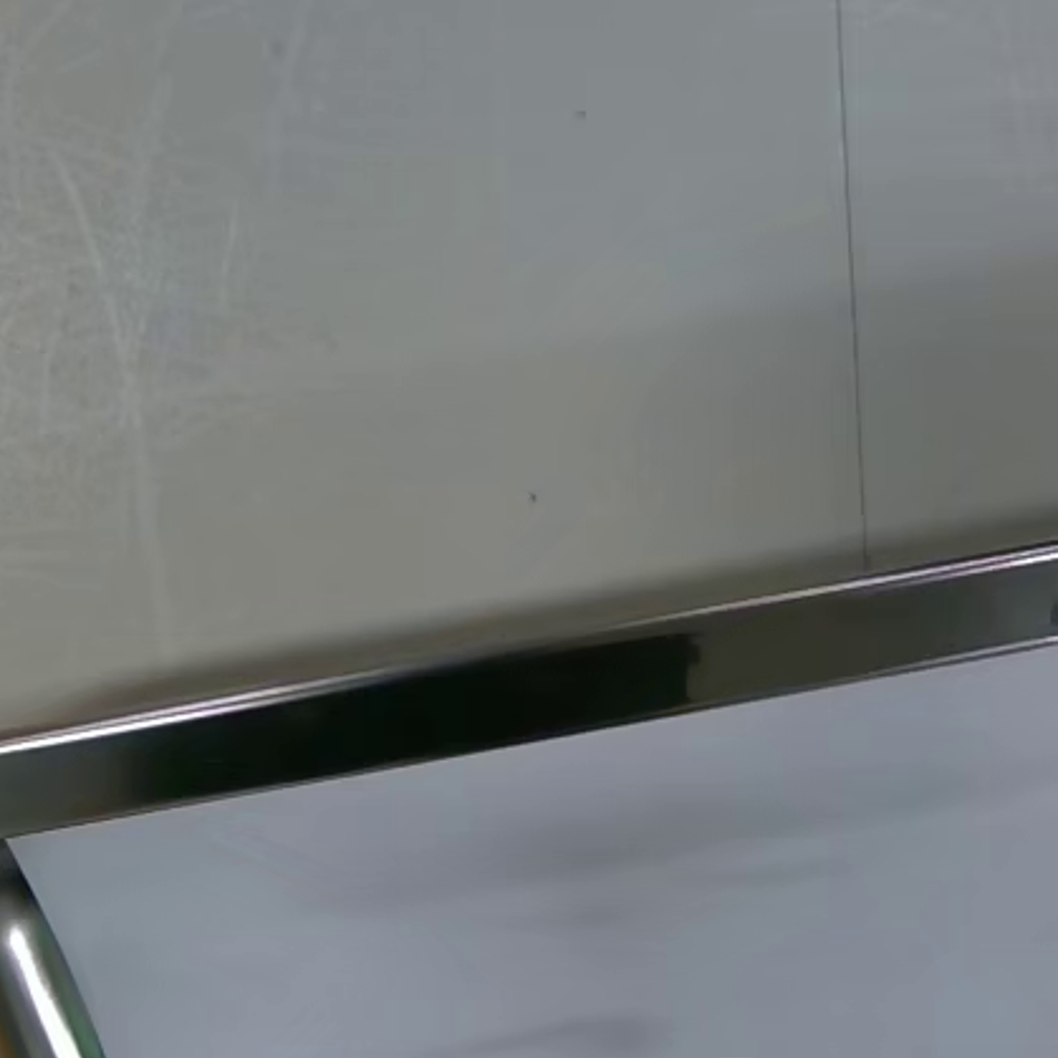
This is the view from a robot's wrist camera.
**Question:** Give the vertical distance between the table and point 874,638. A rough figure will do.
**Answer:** 29 millimetres.

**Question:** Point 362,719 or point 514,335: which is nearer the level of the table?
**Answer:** Point 514,335.

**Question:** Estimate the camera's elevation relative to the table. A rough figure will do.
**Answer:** 132 millimetres.

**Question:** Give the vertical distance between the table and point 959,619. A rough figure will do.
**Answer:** 29 millimetres.

